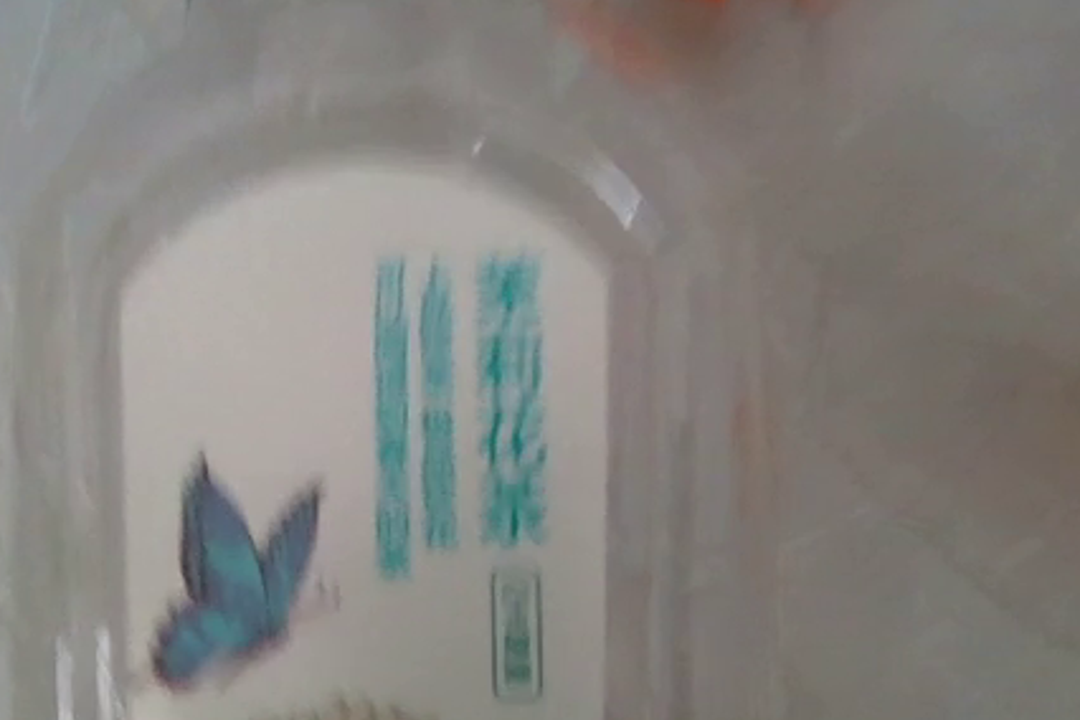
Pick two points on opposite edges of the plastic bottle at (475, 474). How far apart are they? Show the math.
True size ≈ 9.0 cm
Edge pixels: (19, 474), (764, 474)
Size in pixels = 764 − 19 = 745 px
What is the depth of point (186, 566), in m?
0.06
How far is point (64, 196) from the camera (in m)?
0.13
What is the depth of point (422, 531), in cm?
6.2
